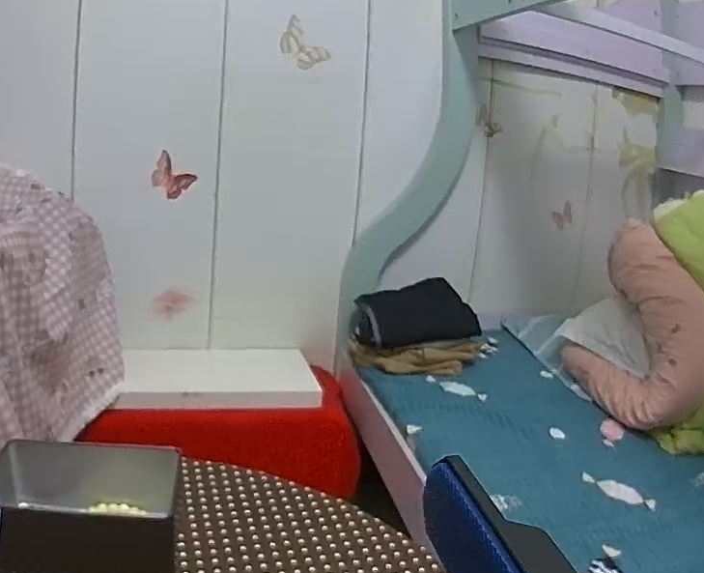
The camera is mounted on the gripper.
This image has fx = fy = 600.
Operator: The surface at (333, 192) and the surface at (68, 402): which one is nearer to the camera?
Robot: The surface at (68, 402), I think.
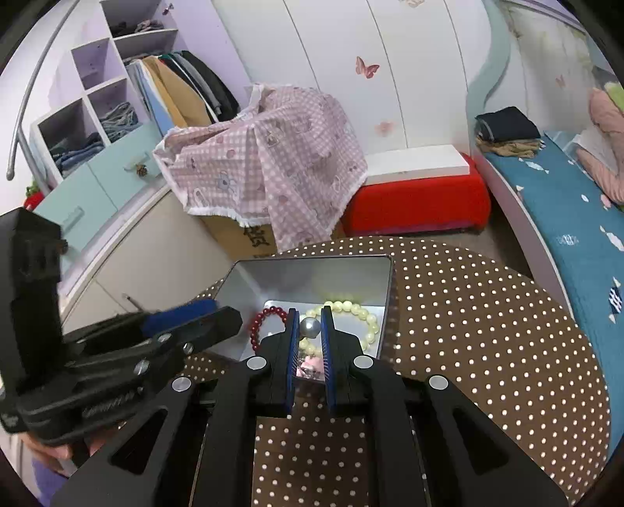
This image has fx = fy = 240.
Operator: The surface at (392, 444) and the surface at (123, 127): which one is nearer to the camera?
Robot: The surface at (392, 444), I think.
